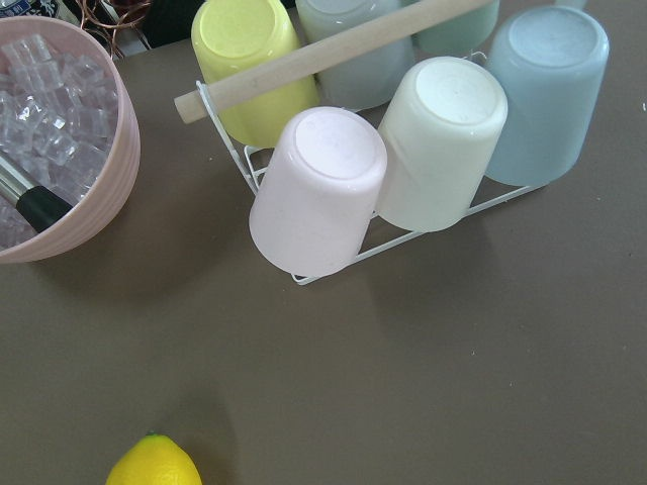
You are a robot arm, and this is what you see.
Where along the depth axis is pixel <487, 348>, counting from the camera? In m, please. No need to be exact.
0.36
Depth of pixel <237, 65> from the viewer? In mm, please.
262
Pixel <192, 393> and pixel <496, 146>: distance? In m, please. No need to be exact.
0.29
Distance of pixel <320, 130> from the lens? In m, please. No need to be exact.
0.24
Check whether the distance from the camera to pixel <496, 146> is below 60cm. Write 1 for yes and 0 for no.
1
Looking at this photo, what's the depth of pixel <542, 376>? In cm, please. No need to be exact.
35
